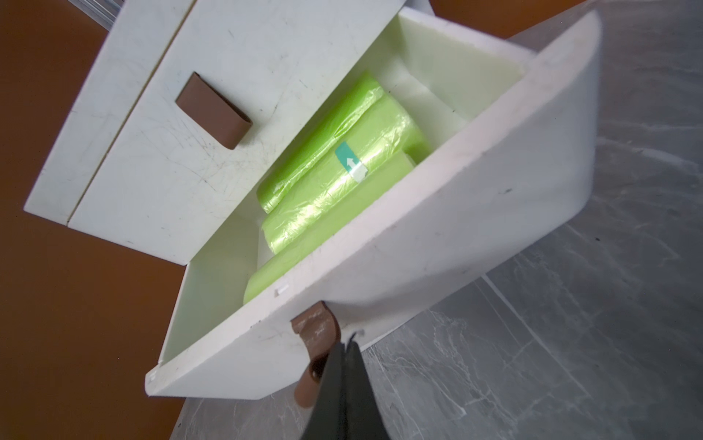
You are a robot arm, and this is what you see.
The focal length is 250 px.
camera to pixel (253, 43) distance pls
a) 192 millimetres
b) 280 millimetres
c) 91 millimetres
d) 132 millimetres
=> d)
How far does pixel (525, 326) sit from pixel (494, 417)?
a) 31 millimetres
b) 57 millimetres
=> b)
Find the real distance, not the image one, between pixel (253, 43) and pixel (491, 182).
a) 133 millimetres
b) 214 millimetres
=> a)
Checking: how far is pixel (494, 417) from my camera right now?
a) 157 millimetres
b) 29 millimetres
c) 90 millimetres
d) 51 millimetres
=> a)
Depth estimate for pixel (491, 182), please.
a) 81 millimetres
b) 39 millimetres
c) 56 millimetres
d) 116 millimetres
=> a)
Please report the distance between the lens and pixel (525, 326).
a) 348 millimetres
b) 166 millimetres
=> b)
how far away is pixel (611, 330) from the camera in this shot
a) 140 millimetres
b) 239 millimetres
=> a)
